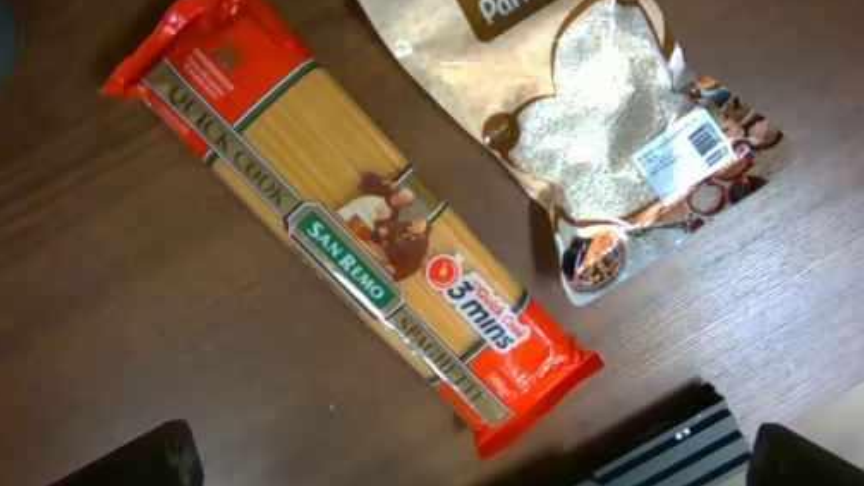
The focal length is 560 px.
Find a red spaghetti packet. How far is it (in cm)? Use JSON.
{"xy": [224, 69], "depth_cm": 28.4}
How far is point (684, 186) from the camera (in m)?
0.326
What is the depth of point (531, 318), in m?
0.340
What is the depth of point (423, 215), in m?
0.317
